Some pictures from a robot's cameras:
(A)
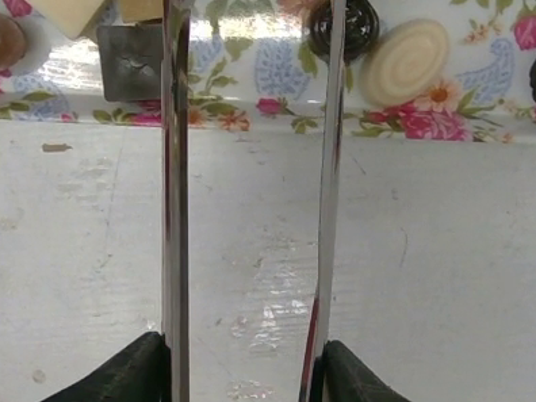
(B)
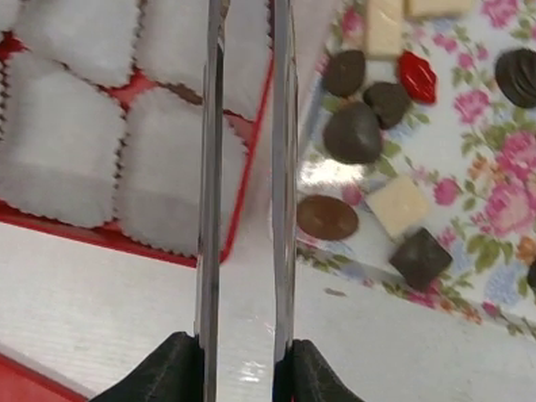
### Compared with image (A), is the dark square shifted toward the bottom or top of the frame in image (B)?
bottom

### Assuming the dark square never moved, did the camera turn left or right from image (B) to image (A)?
right

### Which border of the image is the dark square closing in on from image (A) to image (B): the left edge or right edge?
right edge

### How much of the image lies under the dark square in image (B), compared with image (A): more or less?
less

